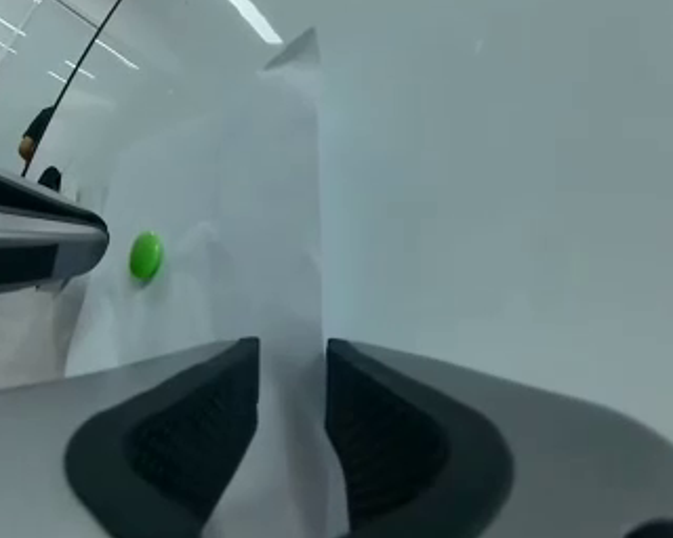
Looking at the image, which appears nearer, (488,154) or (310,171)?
(488,154)

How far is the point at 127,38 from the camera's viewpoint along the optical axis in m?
0.313

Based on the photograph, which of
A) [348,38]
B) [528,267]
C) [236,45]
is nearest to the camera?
[528,267]

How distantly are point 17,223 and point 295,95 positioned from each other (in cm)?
15.0

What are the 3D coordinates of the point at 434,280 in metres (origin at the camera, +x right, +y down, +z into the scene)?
(0.033, 0.005, 0.110)

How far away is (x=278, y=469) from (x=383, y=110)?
6.04 inches

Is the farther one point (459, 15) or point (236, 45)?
point (236, 45)

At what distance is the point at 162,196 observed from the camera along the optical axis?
0.603 ft

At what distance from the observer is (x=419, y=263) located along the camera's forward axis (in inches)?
4.43

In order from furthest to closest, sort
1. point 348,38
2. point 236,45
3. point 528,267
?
point 236,45 → point 348,38 → point 528,267

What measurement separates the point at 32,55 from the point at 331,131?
3677 millimetres

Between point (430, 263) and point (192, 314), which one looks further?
point (192, 314)

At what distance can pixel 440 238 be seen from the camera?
4.34 inches

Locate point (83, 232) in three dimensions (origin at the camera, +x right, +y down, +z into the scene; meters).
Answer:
(-0.126, -0.012, 0.129)

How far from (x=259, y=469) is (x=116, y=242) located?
179 millimetres

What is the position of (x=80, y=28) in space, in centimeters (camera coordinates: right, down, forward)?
(-246.2, -219.8, 185.8)

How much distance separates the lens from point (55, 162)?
13.19 inches

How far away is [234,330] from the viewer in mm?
146

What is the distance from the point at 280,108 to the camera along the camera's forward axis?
0.495ft

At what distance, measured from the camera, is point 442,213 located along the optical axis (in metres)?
0.111

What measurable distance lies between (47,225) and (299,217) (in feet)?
0.395

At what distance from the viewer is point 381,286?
11.7 centimetres

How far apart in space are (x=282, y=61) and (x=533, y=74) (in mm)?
133
